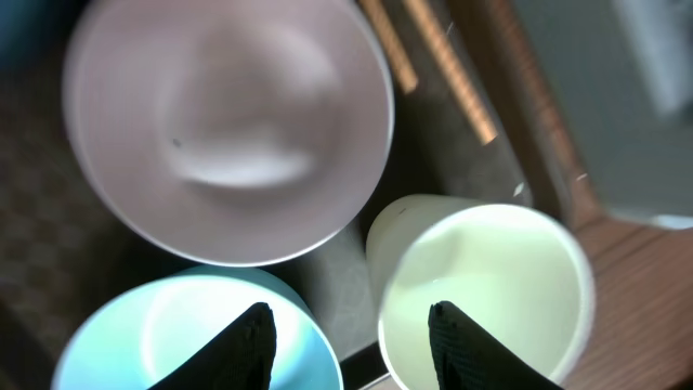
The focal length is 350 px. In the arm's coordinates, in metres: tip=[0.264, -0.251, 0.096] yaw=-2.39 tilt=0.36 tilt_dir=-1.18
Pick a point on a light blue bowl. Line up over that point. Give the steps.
Light blue bowl: at (153, 326)
Where the gripper would land: (323, 234)
Error right in the image: about -0.093 m
Error up in the image: about -0.050 m
Image right, in the arm's axes = (cos(yaw), sin(yaw)) = (cos(-2.39), sin(-2.39)) = (-0.731, -0.683)
Image up, in the arm's axes = (-sin(yaw), cos(yaw)) = (0.683, -0.731)
Move = error right * image right + error up * image up = -0.093 * (-0.731, -0.683) + (-0.050) * (0.683, -0.731) = (0.034, 0.100) m
New position = tip + move = (0.264, -0.251) + (0.034, 0.100) = (0.298, -0.151) m
Length of the move = sqrt(0.034^2 + 0.100^2) = 0.106 m
Already lined up (within 0.02 m)? 0.106 >= 0.02, so no
